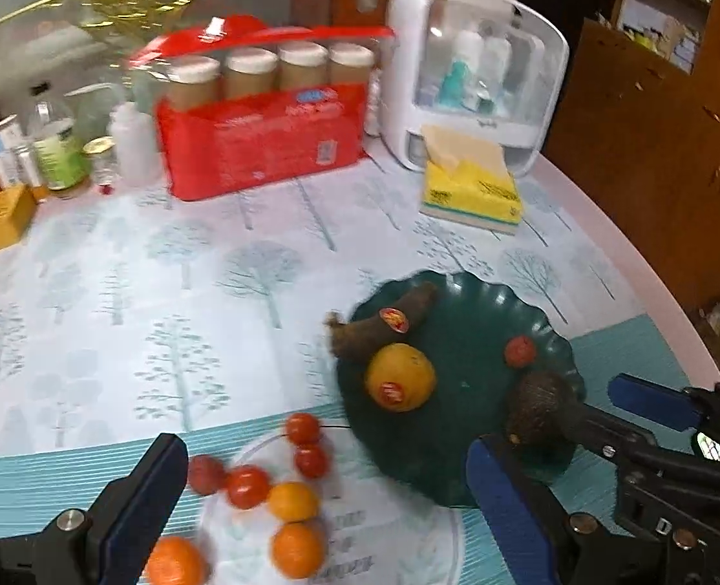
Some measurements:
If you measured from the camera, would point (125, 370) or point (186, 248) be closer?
Point (125, 370)
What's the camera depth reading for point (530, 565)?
2.7 in
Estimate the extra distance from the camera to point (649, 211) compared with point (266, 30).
45.4 in
